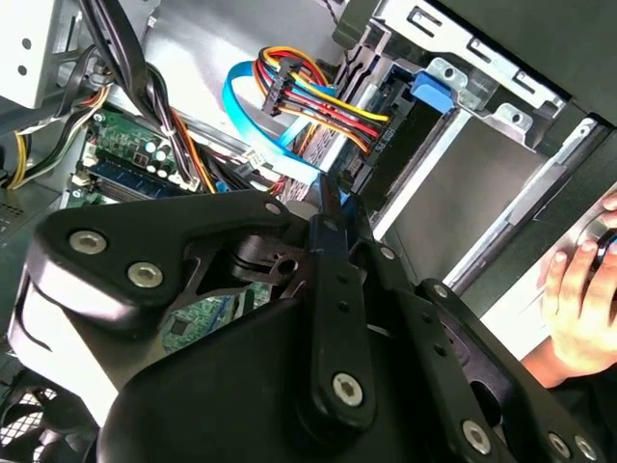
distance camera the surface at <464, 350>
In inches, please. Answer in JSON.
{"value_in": 4.2}

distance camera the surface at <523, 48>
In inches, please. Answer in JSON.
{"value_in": 5.1}

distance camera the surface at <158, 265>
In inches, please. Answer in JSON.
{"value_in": 2.8}

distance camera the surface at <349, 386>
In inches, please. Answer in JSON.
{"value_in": 2.5}

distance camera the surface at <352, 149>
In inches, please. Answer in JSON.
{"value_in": 6.9}

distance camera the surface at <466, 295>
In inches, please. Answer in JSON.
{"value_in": 7.2}

